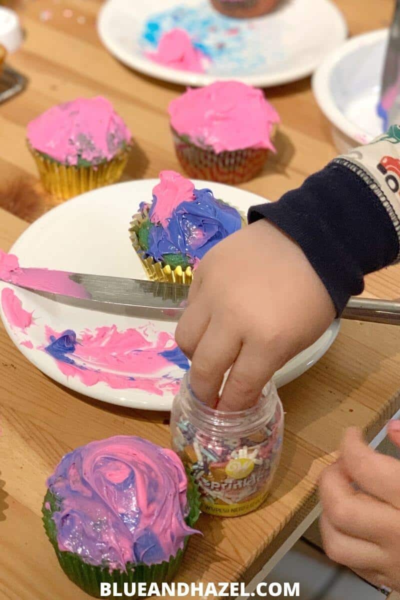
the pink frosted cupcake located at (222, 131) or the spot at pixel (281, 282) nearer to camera the spot at pixel (281, 282)
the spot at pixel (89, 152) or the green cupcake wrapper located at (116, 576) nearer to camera the green cupcake wrapper located at (116, 576)
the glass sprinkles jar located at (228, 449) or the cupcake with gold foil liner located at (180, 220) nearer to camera the glass sprinkles jar
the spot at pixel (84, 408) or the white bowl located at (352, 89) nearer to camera the spot at pixel (84, 408)
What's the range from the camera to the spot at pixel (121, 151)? approximately 27.3 inches
